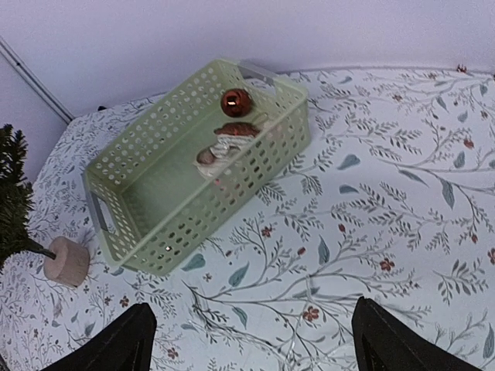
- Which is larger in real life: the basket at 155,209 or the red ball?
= basket
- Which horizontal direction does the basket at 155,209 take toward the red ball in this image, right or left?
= right
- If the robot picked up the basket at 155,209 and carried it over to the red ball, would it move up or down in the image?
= up
